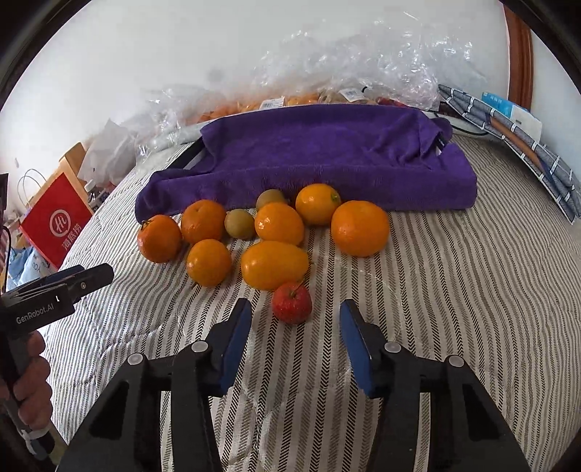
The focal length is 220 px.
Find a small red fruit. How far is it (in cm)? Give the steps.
Pixel: (291, 304)
Edge pixels: (291, 282), (291, 324)
Span in the image = 324 - 282 = 42 px
True span ≈ 2.4 cm
Depth = focal length * true span / span in the image = 220 * 2.4 / 42 = 12.6 cm
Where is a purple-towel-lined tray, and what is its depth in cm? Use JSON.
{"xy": [380, 154], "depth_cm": 21.8}
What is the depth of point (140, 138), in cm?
31.4
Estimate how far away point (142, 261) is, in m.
0.184
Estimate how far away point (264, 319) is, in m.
0.129
